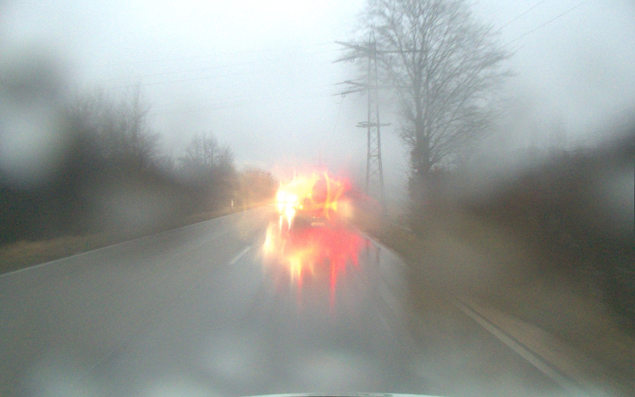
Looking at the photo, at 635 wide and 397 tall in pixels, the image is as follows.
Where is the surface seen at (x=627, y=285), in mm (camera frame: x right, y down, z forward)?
(4813, 1350, 8434)

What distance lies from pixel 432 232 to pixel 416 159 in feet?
20.6

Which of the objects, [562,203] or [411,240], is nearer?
[562,203]

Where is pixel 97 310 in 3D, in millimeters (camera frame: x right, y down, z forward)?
(-3011, 1461, 7128)

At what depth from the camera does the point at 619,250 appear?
833cm

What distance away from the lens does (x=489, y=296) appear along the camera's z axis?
325 inches

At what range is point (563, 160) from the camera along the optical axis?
33.8 feet

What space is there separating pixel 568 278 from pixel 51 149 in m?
18.3

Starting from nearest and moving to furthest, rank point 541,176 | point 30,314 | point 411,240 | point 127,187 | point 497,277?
point 30,314 → point 497,277 → point 541,176 → point 411,240 → point 127,187

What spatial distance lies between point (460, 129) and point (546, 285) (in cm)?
1579

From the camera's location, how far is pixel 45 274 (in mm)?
9944

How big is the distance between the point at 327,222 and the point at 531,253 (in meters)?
7.07

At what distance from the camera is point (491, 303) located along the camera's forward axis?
773 centimetres

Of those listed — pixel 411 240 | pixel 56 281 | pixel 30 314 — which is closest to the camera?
pixel 30 314

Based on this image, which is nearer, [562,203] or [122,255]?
[562,203]

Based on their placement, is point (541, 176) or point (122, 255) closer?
point (541, 176)

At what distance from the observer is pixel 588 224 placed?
9.27m

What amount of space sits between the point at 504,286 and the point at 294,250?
935cm

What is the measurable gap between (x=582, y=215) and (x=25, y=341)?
8680 millimetres

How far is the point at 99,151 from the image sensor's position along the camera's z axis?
82.9 feet

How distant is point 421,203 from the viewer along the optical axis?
72.9 ft

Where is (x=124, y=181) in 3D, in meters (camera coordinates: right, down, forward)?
(-10.23, -0.66, 27.49)

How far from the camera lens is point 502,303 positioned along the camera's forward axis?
7.86 meters
